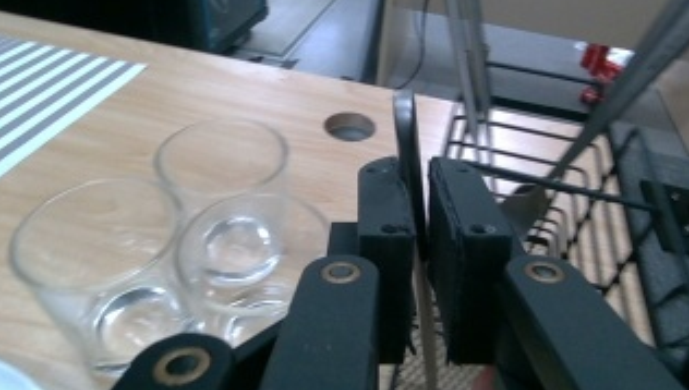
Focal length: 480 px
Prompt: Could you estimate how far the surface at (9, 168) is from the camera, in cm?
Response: About 38.3 cm from the camera.

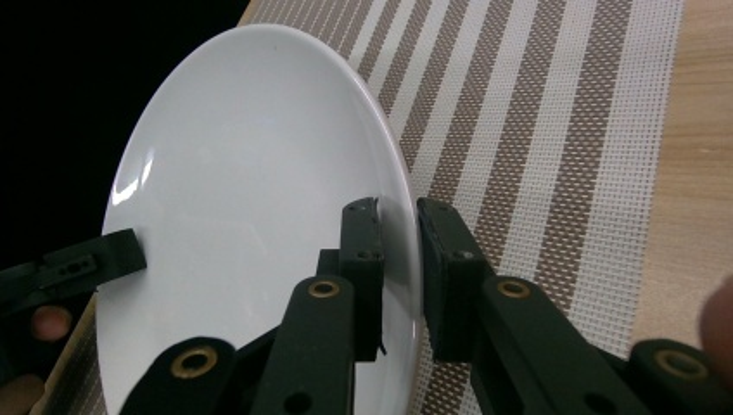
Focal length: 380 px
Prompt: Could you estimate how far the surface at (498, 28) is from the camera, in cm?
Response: About 16.5 cm from the camera.

